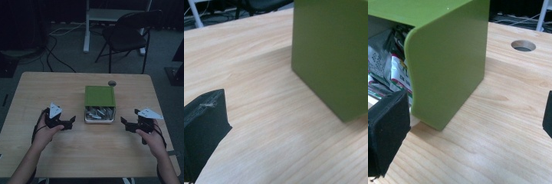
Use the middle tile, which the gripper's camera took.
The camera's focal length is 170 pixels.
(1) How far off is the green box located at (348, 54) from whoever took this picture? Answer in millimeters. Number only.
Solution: 148
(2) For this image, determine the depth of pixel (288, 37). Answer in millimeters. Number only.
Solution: 337
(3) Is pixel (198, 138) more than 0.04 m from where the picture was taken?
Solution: Yes
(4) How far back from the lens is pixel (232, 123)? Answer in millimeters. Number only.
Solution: 200
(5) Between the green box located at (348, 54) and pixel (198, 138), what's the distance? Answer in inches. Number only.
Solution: 5.4
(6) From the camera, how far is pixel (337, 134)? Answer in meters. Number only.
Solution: 0.184
